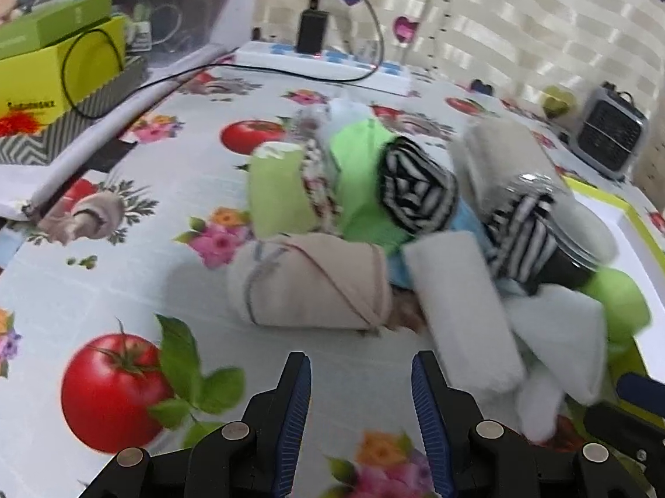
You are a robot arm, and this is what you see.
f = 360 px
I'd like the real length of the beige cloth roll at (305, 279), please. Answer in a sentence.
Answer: Measured end to end, the beige cloth roll at (305, 279) is approximately 7.7 cm.
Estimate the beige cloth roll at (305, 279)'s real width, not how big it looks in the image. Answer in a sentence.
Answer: The span of the beige cloth roll at (305, 279) from edge to edge is 4.6 cm.
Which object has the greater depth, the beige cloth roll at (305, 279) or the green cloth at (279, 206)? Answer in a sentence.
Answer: Between the green cloth at (279, 206) and the beige cloth roll at (305, 279), the one that lies farther from the camera is the green cloth.
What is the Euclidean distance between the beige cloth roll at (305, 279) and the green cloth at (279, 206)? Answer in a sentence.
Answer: The distance separating the beige cloth roll at (305, 279) and the green cloth at (279, 206) is roughly 6.8 cm.
